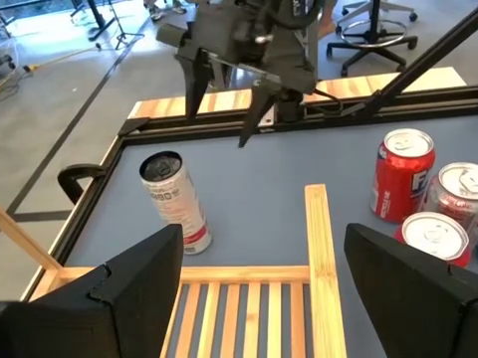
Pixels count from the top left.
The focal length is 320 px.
Q: How far does the shelf slats near column 252, row 320 lie from the point of view of this shot?
A: about 38.5 cm
